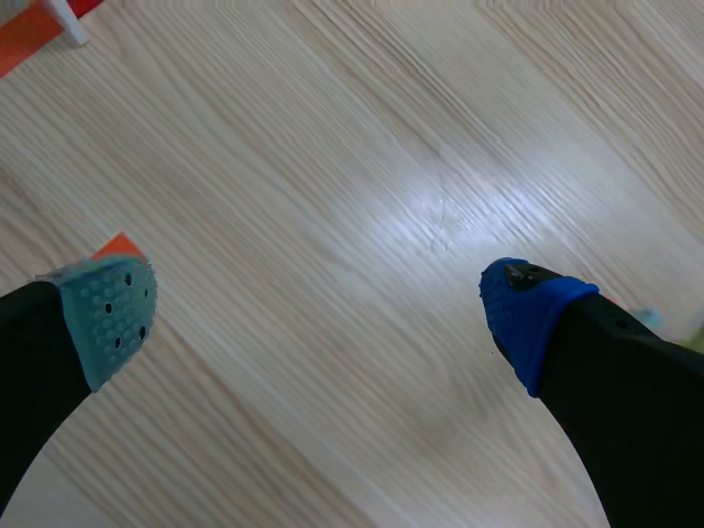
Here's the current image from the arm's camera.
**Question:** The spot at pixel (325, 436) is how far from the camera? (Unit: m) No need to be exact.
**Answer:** ~0.22 m

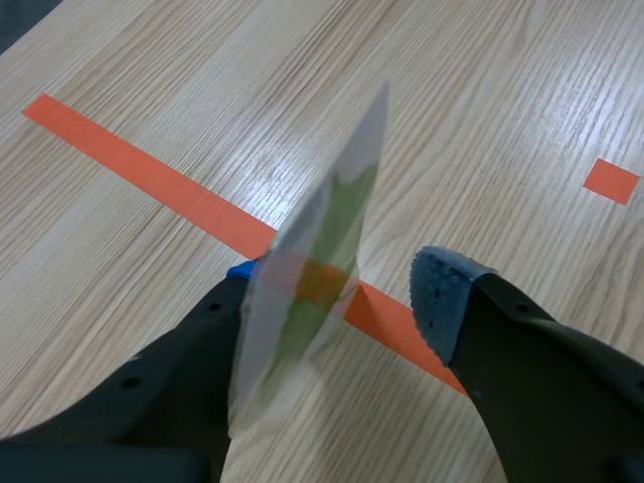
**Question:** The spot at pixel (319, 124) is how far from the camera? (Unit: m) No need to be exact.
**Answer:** ~0.23 m

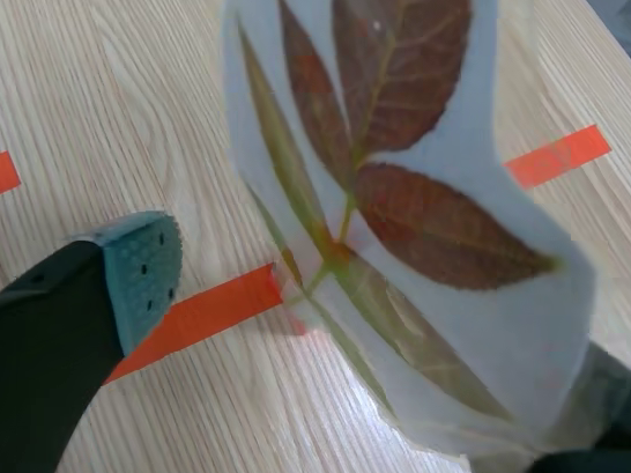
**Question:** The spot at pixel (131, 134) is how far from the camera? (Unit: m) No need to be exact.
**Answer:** ~0.24 m

